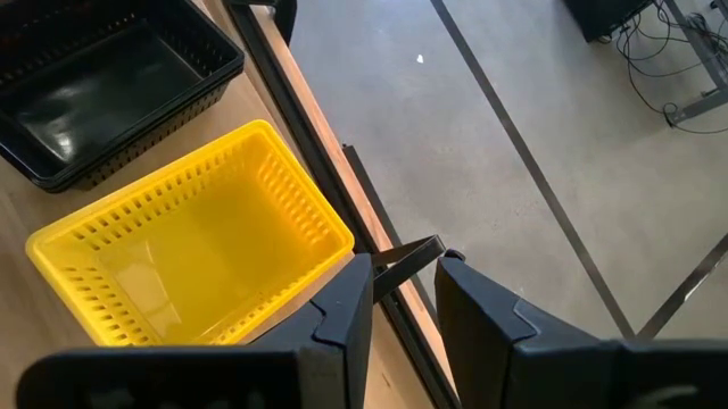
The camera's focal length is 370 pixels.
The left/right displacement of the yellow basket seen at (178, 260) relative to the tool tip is seventeen centimetres left.
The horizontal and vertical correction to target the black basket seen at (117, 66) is twenty-five centimetres left and six centimetres up.
